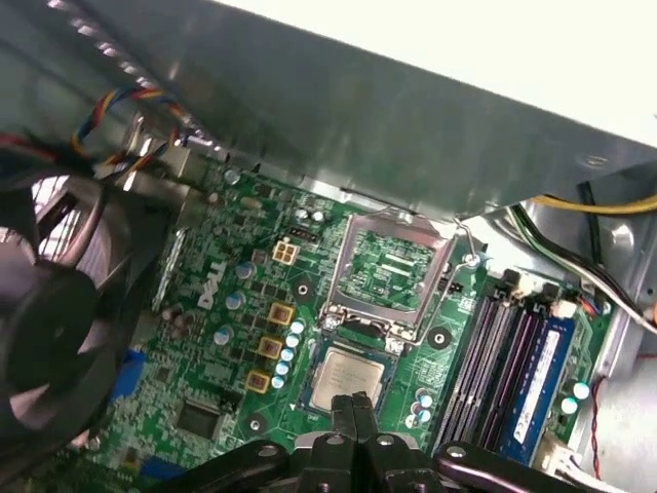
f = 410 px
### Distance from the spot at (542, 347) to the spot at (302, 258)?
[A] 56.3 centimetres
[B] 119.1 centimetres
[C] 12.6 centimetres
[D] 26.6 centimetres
C

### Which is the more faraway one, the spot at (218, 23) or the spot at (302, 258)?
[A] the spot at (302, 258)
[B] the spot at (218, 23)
A

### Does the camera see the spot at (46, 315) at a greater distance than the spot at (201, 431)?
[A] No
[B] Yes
A

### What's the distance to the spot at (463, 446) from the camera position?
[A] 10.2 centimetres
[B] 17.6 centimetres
A

